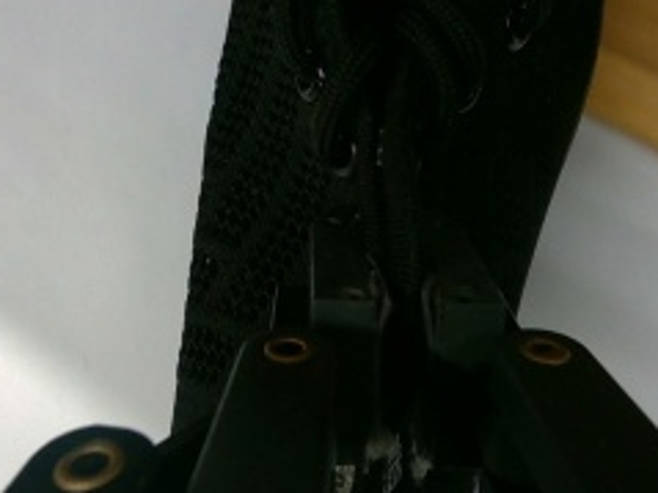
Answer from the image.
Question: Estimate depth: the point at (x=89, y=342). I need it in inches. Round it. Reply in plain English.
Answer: The point at (x=89, y=342) appears at a camera distance of 9 inches.

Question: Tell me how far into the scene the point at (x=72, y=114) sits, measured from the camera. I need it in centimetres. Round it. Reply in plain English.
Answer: Along the camera's viewing axis, the point at (x=72, y=114) is 23 centimetres out.

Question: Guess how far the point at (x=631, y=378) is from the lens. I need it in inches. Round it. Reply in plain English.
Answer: The point at (x=631, y=378) appears at a camera distance of 8 inches.

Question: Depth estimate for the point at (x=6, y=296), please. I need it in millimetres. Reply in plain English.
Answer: The z-distance from the camera to the point at (x=6, y=296) is 233 millimetres.

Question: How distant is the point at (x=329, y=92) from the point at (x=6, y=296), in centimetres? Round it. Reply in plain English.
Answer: In the real scene, the point at (x=6, y=296) and the point at (x=329, y=92) are separated by 18 centimetres, point to point.

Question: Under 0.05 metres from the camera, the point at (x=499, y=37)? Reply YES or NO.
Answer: NO

